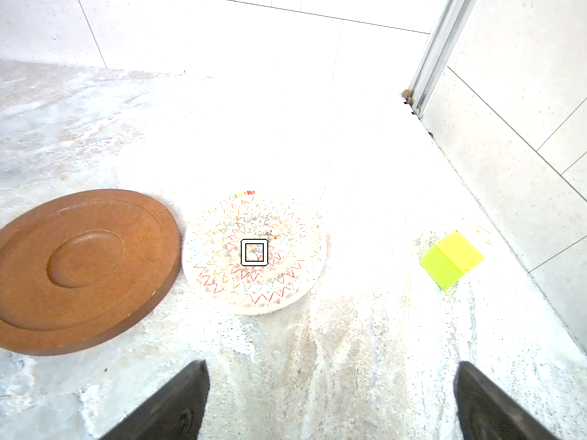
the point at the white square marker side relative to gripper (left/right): left
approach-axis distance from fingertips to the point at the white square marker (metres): 0.11
